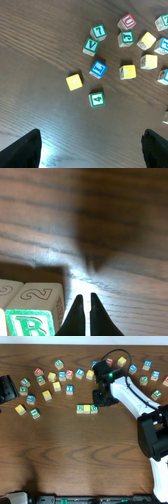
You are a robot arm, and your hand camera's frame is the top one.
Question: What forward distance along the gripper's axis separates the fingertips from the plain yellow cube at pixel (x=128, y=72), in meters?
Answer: 0.269 m.

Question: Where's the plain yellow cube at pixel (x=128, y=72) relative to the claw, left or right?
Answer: Right.

